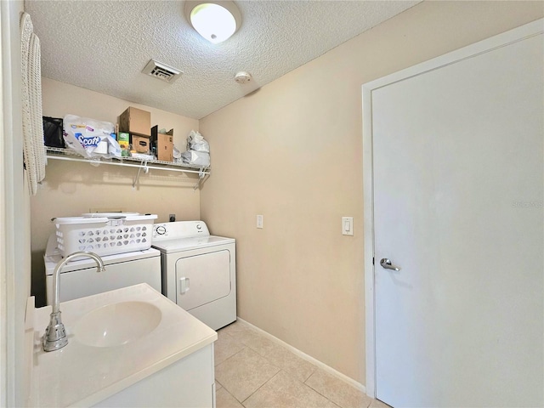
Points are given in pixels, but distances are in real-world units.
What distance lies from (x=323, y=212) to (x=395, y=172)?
0.56m

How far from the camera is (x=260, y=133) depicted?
2156mm

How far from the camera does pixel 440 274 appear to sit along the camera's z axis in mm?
1222

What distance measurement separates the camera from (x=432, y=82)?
123 cm

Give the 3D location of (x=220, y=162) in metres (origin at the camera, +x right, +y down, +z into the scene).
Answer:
(-0.60, -0.48, 2.62)

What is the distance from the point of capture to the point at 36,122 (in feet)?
2.50

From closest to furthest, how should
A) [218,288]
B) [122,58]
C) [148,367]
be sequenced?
[148,367], [122,58], [218,288]

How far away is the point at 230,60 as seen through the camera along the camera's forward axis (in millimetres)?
1748

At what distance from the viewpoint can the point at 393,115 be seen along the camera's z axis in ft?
4.44

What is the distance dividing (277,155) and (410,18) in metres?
1.22

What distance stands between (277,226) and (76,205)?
6.16ft

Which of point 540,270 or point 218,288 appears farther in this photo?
point 218,288

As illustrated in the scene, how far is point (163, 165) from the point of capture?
255cm

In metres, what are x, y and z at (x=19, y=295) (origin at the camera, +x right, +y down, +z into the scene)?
(-0.58, 0.21, 0.51)

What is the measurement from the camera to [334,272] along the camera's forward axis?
1.66m

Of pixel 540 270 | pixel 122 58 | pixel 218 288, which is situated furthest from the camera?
pixel 218 288

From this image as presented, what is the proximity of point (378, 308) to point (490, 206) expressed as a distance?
0.83 meters

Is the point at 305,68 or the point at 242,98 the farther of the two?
the point at 242,98

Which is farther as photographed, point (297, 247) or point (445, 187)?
point (297, 247)

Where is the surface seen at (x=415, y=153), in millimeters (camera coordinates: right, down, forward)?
(821, -290, 1284)

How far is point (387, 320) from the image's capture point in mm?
1396

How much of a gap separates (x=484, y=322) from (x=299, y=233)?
1166 mm

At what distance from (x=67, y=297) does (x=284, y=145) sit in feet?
6.21
